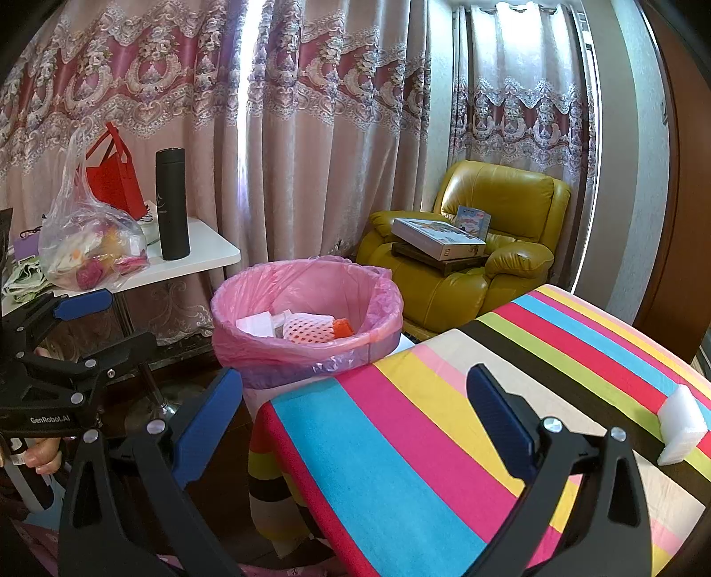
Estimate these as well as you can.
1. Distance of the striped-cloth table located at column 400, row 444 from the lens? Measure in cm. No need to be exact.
That's 18 centimeters.
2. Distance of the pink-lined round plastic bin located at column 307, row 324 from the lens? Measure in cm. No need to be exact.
That's 35 centimeters.
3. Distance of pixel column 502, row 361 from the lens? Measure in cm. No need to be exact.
That's 27 centimeters.
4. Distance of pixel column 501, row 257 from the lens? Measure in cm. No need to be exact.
That's 92 centimeters.
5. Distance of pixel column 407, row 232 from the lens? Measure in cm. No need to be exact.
That's 113 centimeters.
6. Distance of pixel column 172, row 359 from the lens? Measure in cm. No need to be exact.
That's 102 centimeters.
